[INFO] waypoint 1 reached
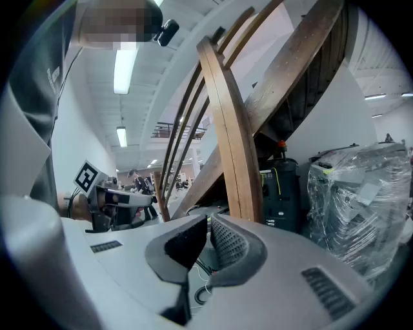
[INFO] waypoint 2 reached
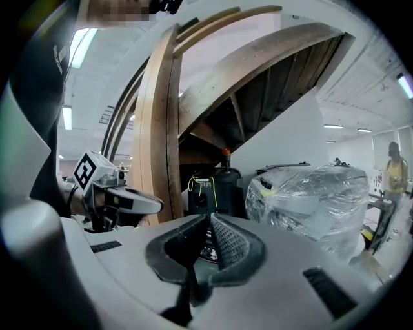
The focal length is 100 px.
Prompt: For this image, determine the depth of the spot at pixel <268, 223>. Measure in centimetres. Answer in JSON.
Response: {"estimate_cm": 39.1}

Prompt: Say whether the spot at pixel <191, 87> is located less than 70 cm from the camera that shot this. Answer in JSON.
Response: {"estimate": true}

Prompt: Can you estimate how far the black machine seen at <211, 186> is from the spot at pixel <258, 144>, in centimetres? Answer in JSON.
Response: {"estimate_cm": 120.7}

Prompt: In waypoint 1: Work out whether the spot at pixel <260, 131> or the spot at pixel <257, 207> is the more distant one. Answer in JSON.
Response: {"estimate": "spot at pixel <260, 131>"}

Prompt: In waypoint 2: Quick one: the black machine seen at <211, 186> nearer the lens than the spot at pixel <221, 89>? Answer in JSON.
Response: {"estimate": false}

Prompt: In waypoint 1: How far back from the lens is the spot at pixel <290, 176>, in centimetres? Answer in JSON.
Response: {"estimate_cm": 81.9}

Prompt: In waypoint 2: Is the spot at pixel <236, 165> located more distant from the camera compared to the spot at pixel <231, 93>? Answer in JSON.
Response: {"estimate": true}

